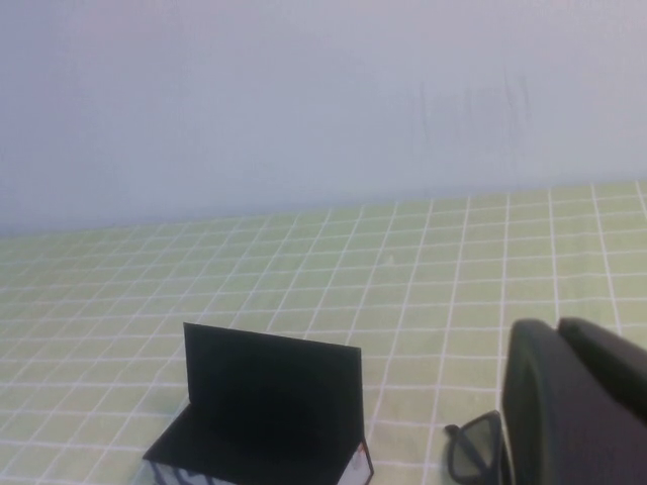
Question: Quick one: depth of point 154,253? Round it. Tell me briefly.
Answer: About 37 in.

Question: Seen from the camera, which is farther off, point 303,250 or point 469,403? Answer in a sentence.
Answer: I think point 303,250.

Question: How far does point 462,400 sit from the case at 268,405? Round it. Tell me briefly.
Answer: Close to 6 in.

